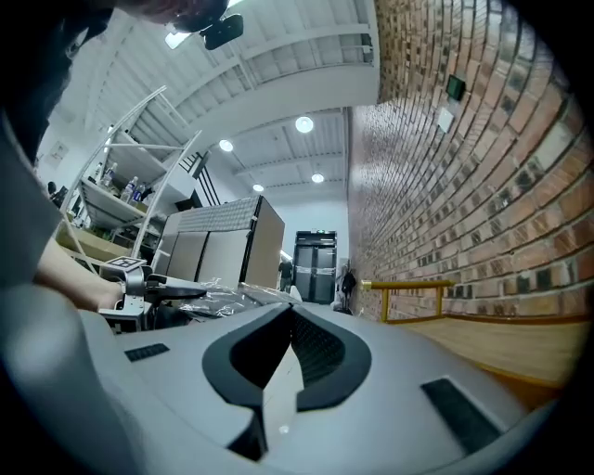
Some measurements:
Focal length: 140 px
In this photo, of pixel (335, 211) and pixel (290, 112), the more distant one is pixel (335, 211).
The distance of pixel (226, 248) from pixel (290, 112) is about 1.79 meters.
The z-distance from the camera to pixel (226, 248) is 1.65 meters.
